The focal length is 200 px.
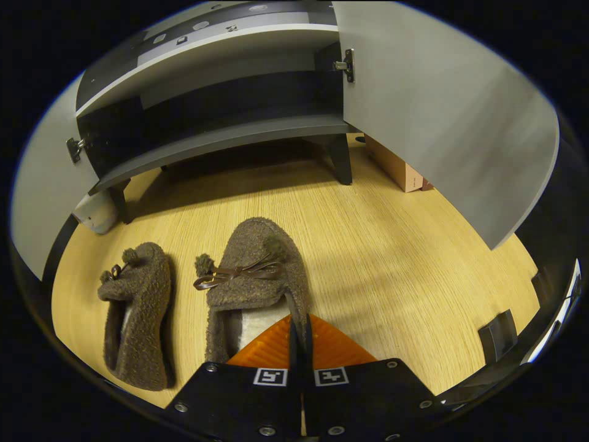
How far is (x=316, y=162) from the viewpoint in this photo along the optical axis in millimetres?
417

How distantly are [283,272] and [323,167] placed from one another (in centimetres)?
31.1

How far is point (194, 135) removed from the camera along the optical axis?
0.966 ft

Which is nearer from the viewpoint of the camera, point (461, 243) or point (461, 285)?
point (461, 285)

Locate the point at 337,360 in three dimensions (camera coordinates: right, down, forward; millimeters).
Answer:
(21, 80, 74)

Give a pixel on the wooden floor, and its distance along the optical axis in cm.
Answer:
(395,258), 22.4 cm

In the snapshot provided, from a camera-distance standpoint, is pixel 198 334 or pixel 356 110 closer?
pixel 198 334

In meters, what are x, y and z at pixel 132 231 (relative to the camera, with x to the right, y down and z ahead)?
(-0.336, 0.022, 0.305)

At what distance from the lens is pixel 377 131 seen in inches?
6.93

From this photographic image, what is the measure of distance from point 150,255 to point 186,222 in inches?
4.77

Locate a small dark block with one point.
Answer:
(496, 334)

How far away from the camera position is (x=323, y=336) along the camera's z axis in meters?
0.101

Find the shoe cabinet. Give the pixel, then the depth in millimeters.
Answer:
(223, 144), 238 millimeters

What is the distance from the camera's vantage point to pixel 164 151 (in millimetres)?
251

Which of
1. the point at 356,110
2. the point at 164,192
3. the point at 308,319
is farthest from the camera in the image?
the point at 164,192

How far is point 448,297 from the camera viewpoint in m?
0.168

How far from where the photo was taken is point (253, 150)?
19.74 inches

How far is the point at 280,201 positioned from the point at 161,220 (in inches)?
9.44

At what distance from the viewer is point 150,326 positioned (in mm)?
132

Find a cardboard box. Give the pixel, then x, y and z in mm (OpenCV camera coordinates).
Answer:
(395,169), at (192, -114, 328)

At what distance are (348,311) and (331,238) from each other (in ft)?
0.369
